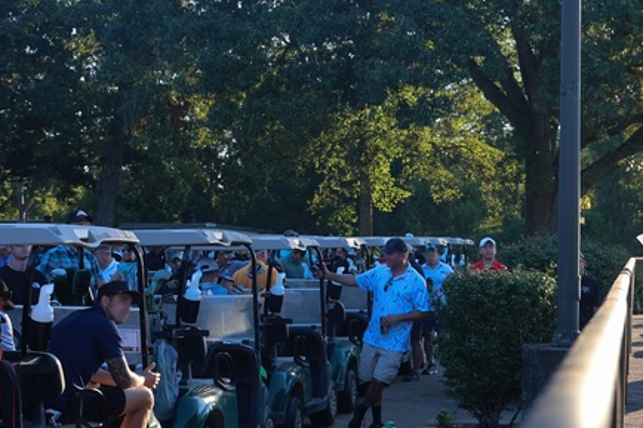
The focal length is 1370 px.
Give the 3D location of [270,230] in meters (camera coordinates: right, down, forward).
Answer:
(-1.83, 0.58, 48.63)

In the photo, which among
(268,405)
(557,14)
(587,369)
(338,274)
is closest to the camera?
(587,369)

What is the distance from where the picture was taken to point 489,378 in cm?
1223

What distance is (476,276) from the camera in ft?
41.7

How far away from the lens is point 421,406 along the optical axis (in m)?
15.6

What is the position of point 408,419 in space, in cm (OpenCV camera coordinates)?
(91, 217, 1445)

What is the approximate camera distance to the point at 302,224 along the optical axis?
5058cm

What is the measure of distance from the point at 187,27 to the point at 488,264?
13623 millimetres

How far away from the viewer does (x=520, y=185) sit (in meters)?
49.5

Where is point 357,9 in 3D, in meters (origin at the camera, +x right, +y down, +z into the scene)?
(0.72, -4.12, 27.70)

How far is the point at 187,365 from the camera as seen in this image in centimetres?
1095

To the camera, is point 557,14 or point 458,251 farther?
point 458,251

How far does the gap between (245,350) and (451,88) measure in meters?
20.2

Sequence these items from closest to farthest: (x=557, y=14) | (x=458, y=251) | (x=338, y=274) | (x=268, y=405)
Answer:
(x=268, y=405)
(x=338, y=274)
(x=557, y=14)
(x=458, y=251)

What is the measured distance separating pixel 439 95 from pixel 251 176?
18432 mm

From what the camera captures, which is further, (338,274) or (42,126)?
(42,126)

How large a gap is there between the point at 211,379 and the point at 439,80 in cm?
1454

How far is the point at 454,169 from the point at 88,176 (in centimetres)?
1312

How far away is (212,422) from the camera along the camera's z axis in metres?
10.5

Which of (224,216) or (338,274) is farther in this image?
(224,216)

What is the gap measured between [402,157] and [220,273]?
84.2ft

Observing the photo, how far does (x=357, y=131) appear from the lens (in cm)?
3715

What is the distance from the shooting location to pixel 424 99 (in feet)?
83.0
